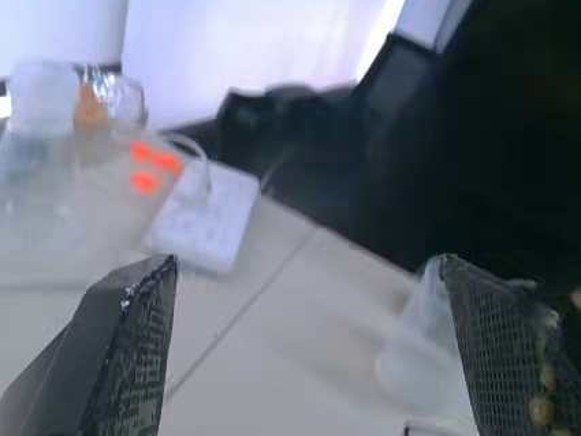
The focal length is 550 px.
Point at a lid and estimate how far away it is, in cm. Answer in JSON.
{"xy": [44, 88], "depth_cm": 43.6}
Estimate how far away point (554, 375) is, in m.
0.07
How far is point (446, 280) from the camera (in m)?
0.10
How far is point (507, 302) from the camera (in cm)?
7.8
